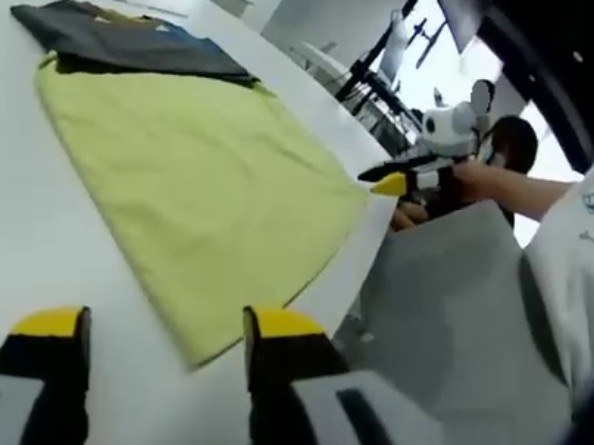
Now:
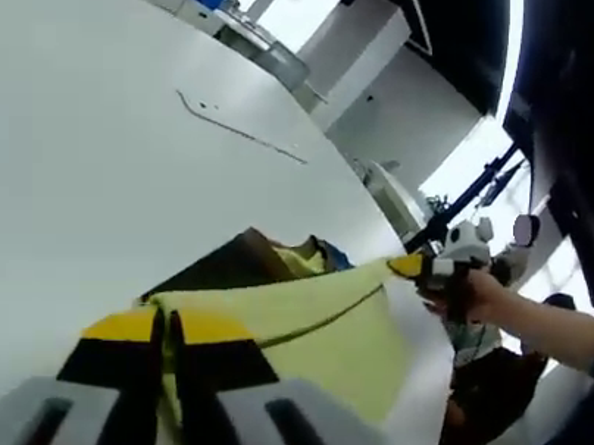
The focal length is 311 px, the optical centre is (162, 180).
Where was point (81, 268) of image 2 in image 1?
out of view
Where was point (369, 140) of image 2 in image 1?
[305, 30]
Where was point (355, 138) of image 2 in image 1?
[290, 32]
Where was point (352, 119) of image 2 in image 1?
[284, 16]
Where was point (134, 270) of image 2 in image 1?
[16, 38]
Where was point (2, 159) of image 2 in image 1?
out of view
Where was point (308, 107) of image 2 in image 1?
[235, 12]
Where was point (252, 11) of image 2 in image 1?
out of view
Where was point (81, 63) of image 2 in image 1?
out of view
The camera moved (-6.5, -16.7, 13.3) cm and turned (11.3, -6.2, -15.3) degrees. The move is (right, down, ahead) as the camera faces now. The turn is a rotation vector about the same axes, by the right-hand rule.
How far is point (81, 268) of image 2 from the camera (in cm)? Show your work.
Same point in image 1: out of view, so can't triangulate
Depth ≈ 15.0 cm
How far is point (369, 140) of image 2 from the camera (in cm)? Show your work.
Same point in image 1: (305, 30)
Lens distortion: too large to triangulate
Depth ≈ 408.2 cm
